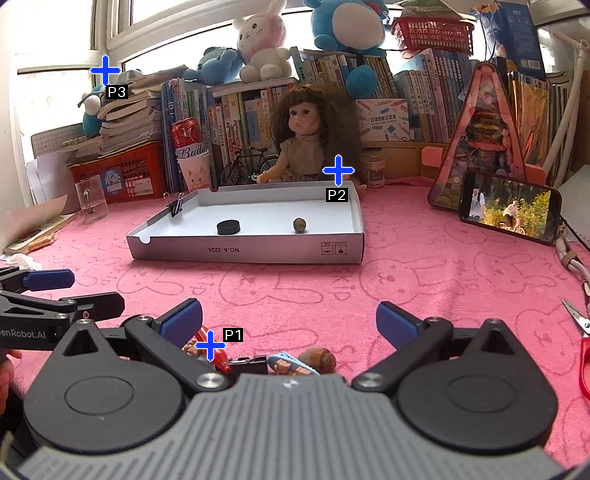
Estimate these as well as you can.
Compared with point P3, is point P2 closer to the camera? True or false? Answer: true
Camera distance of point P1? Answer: 16.0 centimetres
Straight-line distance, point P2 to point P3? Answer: 99.6 centimetres
